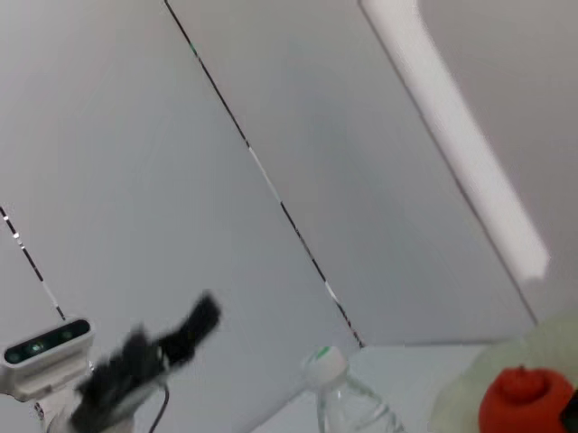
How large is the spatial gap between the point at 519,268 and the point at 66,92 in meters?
0.711

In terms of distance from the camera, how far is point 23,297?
2.648ft

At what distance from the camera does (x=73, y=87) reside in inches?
34.54

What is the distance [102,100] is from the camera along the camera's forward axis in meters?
0.891

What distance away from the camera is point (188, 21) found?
0.951m

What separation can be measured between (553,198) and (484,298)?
19.0 centimetres

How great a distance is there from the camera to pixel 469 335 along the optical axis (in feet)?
2.468

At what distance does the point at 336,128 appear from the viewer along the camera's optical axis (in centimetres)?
77.0

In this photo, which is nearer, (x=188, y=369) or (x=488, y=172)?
(x=488, y=172)

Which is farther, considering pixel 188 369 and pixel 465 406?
pixel 188 369

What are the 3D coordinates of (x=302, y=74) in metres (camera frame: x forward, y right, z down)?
(0.775, 0.010, -0.203)

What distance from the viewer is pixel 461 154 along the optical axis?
2.019 feet

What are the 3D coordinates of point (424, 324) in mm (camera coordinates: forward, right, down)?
(819, 194, 159)

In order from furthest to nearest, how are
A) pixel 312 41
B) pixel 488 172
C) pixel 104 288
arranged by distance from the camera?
pixel 104 288
pixel 312 41
pixel 488 172

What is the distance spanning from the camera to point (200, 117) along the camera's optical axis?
0.951 meters

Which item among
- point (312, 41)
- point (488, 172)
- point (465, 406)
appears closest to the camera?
point (465, 406)

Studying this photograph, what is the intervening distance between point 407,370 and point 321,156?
337mm

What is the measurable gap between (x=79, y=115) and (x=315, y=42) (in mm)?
406

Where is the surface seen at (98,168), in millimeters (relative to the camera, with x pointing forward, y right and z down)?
(873, -311, -79)

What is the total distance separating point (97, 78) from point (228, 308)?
434mm

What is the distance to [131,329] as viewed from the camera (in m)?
0.858

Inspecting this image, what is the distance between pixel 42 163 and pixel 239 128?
326 millimetres

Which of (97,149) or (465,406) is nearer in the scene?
(465,406)
